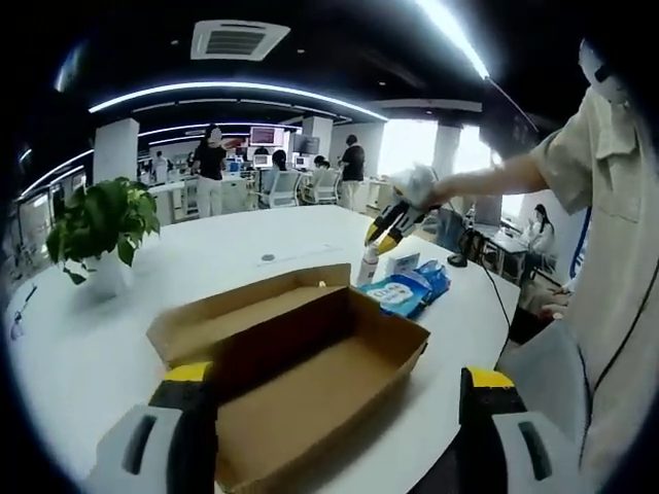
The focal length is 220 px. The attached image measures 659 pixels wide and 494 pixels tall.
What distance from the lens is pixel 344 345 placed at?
0.346 meters

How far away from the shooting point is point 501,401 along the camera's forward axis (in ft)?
0.196

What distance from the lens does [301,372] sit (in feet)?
0.938

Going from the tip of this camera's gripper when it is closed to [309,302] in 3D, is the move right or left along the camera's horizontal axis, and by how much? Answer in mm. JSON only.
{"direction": "left", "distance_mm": 40}

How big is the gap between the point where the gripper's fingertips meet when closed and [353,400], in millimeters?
181

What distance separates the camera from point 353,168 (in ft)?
10.632

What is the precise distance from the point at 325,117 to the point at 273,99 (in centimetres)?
184.8

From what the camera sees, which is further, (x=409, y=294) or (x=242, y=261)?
(x=242, y=261)

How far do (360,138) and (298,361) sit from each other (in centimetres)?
606.2

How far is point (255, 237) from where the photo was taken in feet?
2.396

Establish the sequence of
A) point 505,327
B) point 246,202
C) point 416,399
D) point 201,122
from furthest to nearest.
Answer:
1. point 201,122
2. point 246,202
3. point 505,327
4. point 416,399

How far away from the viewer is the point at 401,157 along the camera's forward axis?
176.42 inches

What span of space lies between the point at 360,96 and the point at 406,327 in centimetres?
496.5

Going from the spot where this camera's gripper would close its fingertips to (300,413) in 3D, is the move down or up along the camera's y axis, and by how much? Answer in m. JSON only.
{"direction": "down", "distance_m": 0.131}

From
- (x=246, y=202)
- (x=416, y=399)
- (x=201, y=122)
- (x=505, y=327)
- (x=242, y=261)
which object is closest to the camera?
(x=416, y=399)

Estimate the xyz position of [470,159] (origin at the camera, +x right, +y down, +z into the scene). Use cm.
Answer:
(262.8, -222.3, 338.3)

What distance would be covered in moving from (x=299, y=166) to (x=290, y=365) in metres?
3.739

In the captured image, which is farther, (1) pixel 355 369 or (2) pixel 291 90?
(2) pixel 291 90

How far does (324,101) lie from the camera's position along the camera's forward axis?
3.806 metres

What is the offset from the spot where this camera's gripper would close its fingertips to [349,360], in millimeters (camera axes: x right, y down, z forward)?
(18, 92, 193)

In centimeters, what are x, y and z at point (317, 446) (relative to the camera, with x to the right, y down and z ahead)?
(-2.0, 15.8, 14.6)

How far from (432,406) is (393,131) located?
5612mm

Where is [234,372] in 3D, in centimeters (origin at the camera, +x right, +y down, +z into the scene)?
(-13.7, 13.4, 23.5)

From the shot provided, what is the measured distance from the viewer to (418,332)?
0.900 ft

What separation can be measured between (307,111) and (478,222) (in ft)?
18.563

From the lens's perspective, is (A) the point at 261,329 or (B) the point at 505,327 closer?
(A) the point at 261,329

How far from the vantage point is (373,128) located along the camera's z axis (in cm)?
474.9
